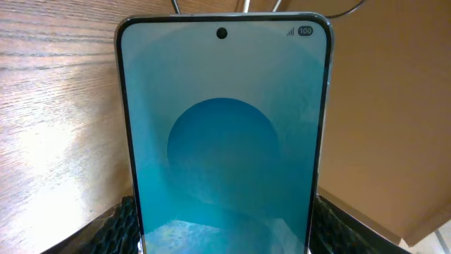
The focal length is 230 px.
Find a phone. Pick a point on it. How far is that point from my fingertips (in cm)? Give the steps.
Where the fingertips would meet: at (223, 208), depth: about 9.5 cm
Phone: at (224, 73), depth: about 7.8 cm
Forward = object depth - fingertip depth = 7.8 - 9.5 = -1.7 cm
Right of the fingertips: about 0.0 cm
Down from the fingertips: about -5.2 cm
Straight-line distance = sqrt(forward^2 + right^2 + down^2) = sqrt((-1.7)^2 + 0.0^2 + (-5.2)^2) = 5.5 cm
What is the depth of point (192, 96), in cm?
8.1
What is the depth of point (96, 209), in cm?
34.1
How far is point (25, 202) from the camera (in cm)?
21.7
